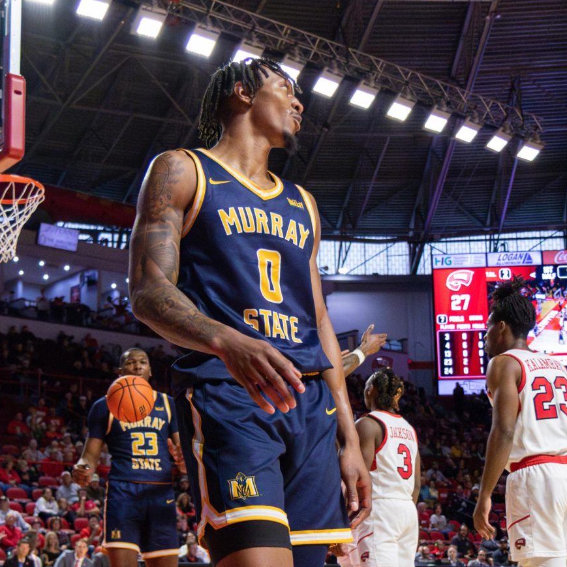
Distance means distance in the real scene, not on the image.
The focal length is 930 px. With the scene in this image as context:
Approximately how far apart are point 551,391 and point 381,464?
6.21ft

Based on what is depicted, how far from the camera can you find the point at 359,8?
22.4 m

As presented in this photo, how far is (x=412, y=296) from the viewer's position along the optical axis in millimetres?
34708

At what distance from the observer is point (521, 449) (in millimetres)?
4799

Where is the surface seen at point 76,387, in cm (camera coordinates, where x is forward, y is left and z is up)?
(2388, 537, -269)

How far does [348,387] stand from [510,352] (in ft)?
84.0

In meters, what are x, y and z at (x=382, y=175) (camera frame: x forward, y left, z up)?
(30.30, -3.22, 3.48)

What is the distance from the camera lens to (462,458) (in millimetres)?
27632

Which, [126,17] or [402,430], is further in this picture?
[126,17]

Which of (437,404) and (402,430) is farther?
(437,404)

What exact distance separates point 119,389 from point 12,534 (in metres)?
9.13

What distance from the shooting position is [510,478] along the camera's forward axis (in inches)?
190

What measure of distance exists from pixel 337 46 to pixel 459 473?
1294cm

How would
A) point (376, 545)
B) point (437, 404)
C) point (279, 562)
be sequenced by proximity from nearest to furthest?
point (279, 562)
point (376, 545)
point (437, 404)

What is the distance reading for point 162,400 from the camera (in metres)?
6.23

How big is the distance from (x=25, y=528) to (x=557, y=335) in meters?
15.3

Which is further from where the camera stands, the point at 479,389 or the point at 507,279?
the point at 479,389

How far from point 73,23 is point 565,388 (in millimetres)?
19249

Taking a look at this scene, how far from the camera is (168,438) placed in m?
6.15

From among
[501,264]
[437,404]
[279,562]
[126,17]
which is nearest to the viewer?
[279,562]

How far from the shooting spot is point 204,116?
3316mm

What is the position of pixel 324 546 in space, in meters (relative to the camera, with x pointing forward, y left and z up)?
(2.70, -0.12, -0.78)

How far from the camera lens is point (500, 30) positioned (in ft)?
78.2
